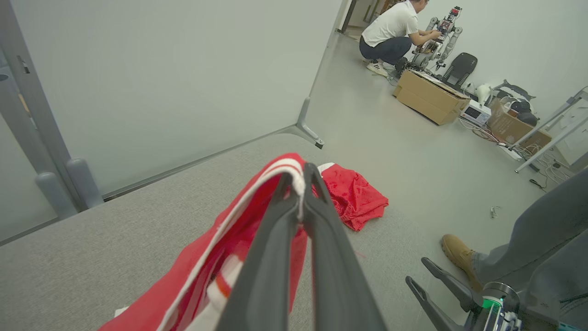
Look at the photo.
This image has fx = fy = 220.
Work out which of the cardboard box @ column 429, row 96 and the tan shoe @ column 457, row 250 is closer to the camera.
The tan shoe is closer to the camera.

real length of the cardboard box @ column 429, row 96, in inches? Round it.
That's around 27 inches.

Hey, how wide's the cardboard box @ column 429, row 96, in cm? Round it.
It's about 29 centimeters across.

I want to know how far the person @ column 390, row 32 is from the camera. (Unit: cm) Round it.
Around 283 centimeters.

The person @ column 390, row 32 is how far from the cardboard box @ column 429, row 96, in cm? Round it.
approx 119 centimeters

